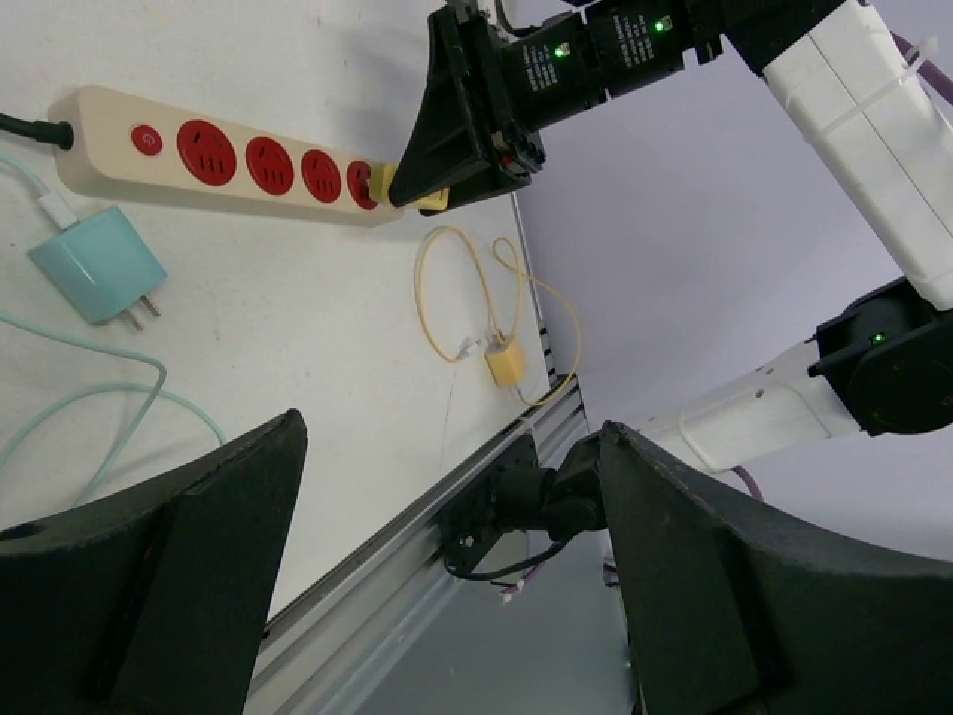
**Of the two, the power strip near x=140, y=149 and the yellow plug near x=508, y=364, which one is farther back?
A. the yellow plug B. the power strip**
A

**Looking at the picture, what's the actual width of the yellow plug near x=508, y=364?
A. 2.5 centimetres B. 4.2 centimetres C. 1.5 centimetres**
B

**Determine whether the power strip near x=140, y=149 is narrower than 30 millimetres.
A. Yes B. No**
B

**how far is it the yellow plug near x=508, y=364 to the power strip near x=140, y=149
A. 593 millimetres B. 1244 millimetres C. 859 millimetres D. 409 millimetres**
D

